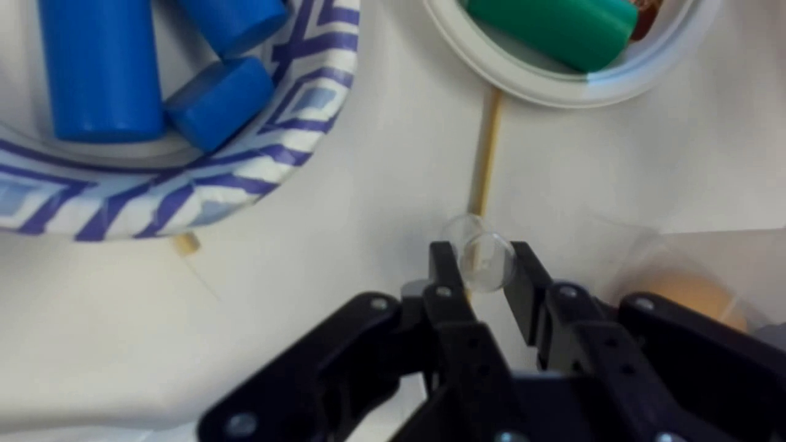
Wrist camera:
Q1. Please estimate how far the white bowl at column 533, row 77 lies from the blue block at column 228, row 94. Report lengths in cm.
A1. 12

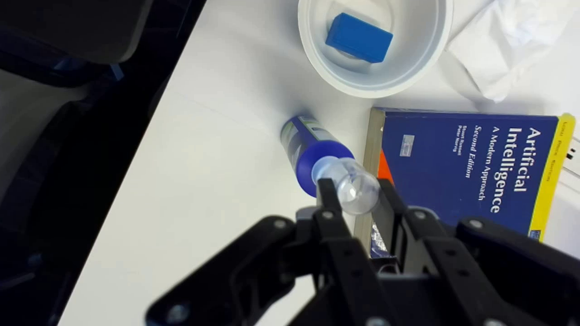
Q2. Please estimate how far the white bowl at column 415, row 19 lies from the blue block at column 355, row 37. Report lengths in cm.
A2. 8

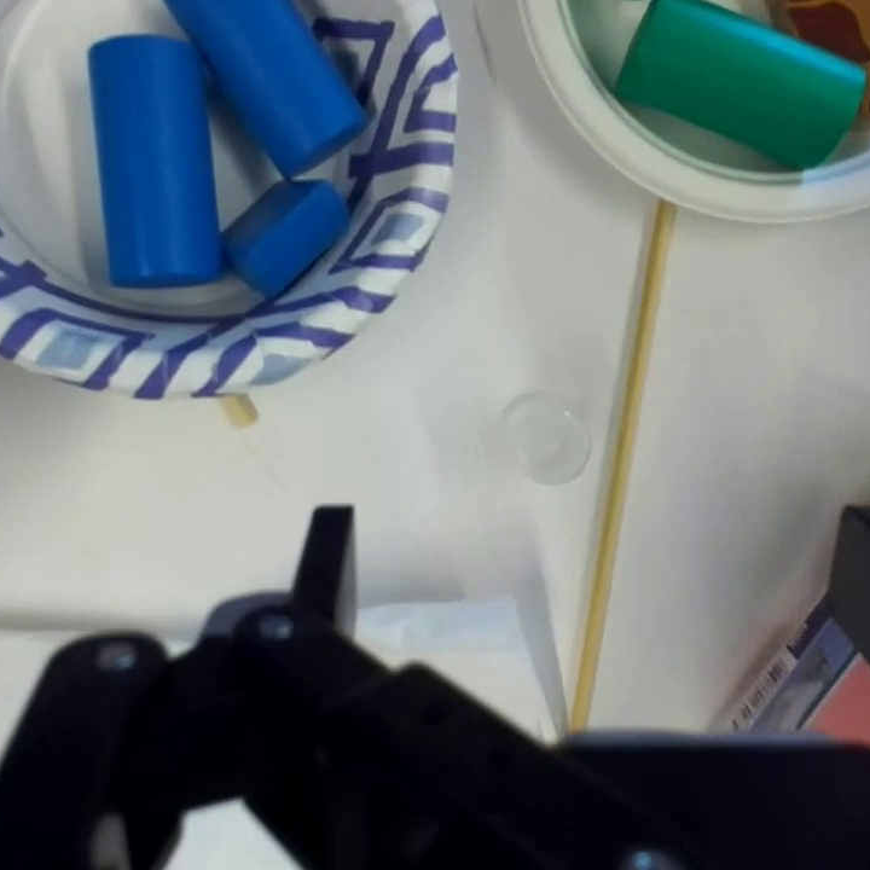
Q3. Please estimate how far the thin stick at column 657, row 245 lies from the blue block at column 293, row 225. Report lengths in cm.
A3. 11

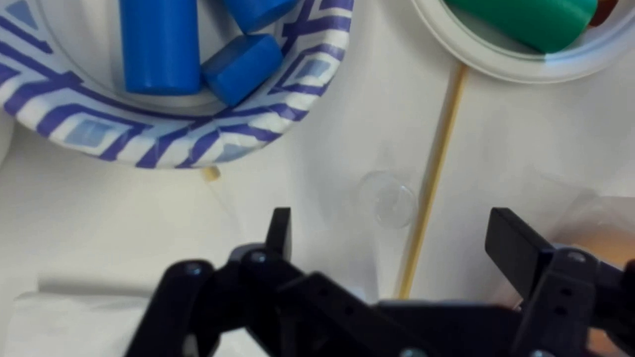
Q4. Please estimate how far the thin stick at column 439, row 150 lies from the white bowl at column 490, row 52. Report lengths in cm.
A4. 6

